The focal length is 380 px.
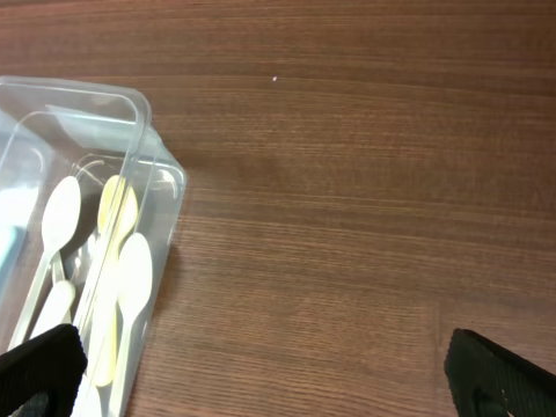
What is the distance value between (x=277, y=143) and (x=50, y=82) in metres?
0.168

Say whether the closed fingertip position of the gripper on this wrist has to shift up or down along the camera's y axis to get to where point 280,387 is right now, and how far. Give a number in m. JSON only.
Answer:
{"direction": "down", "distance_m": 0.089}

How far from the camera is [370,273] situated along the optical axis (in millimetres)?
273

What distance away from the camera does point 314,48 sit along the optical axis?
0.335 meters

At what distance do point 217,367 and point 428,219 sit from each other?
0.612 ft

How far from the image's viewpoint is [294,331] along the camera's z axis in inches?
10.54

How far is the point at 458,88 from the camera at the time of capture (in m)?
0.306

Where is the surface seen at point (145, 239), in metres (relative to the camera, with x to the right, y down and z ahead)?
(-0.099, 0.023, 0.277)

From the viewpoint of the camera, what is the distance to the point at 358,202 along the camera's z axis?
28.9 cm

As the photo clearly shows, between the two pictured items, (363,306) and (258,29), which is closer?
(363,306)

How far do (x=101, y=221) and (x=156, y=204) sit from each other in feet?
0.153

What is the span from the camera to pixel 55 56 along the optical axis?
1.223 ft

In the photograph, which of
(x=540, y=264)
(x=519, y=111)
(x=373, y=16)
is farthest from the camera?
(x=373, y=16)

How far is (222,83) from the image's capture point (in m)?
0.336

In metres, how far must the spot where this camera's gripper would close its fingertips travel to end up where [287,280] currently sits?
0.185

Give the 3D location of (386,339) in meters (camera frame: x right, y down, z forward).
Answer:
(0.074, 0.090, 0.259)

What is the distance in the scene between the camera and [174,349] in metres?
0.274

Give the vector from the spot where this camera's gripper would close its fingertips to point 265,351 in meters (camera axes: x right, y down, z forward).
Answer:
(-0.005, 0.067, 0.171)

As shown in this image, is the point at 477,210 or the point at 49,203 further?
the point at 49,203

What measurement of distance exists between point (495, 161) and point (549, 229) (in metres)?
0.060

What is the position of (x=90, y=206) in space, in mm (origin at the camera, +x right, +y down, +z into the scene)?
(-155, -1, 304)

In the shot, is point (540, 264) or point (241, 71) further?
point (241, 71)

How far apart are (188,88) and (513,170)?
0.275m

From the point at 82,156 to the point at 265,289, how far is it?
0.201 metres

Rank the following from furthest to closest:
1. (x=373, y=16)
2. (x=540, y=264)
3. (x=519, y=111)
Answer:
(x=373, y=16) → (x=519, y=111) → (x=540, y=264)

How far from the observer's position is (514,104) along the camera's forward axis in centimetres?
29.6

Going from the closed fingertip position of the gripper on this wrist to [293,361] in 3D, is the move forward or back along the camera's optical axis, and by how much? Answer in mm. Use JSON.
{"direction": "forward", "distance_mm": 167}
